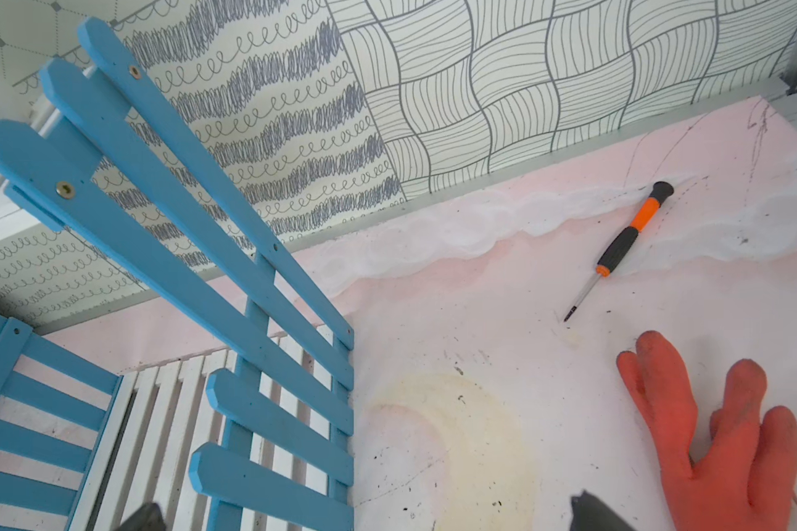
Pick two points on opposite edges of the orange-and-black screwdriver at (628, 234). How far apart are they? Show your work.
Real size ≈ 14.0 cm
Edge pixels: (564, 318), (667, 183)
Size in pixels = √((667 − 564)² + (318 − 183)²) = 170 px
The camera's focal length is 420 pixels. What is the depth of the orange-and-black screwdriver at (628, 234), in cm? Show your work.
Depth = focal length × real size / size in pixels = 420 × 14.0 / 170 = 34.6 cm
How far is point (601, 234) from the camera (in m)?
0.365
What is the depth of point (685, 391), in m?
0.242
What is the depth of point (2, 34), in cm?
35.3
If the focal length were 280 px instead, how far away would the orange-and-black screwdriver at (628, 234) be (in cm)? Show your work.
Depth = focal length × real size / size in pixels = 280 × 14.0 / 170 = 23.1 cm
